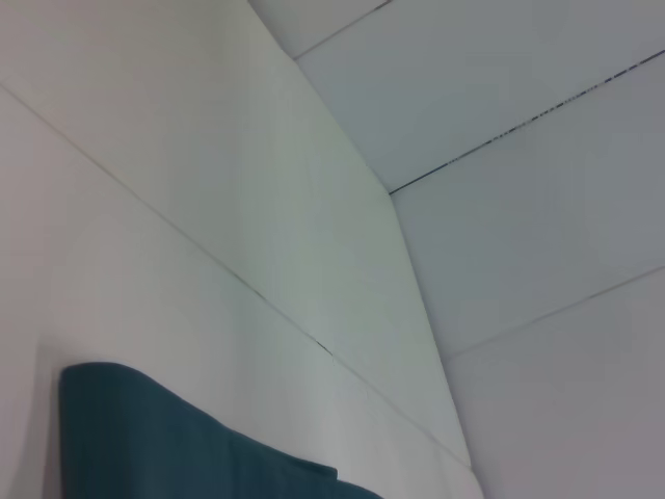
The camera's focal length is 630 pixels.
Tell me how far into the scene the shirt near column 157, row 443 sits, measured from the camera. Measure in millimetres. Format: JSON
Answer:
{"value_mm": 310}
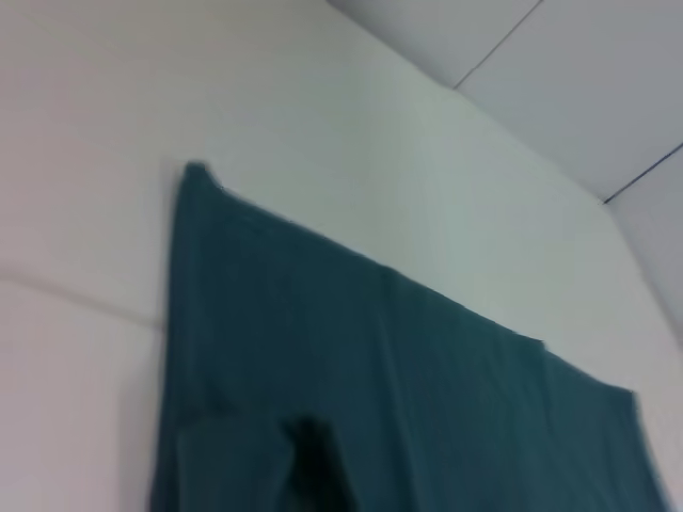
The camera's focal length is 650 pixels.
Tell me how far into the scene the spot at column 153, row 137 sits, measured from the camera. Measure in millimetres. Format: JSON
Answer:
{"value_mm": 422}
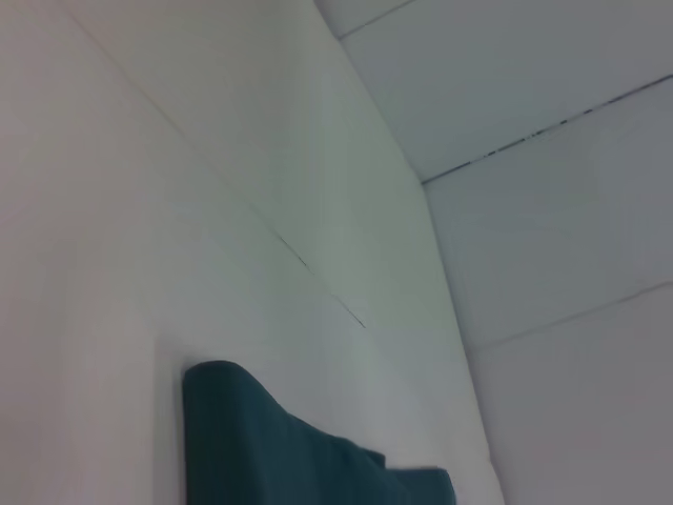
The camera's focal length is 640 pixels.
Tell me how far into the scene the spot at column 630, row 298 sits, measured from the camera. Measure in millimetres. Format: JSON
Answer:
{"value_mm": 991}
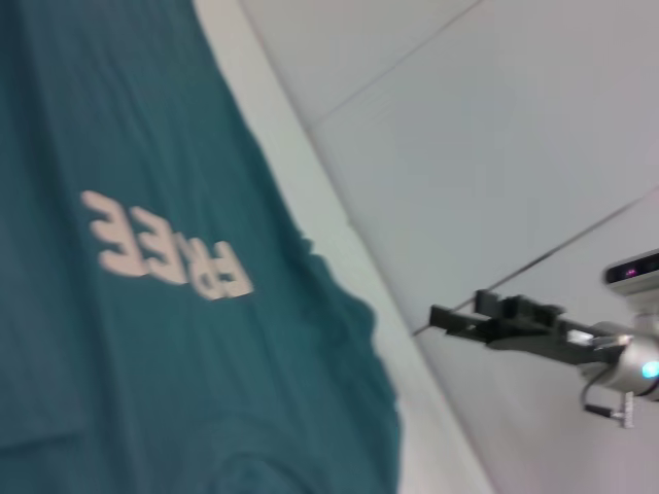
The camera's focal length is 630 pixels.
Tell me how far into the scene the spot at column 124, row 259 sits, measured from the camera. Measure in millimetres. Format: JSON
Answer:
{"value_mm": 356}
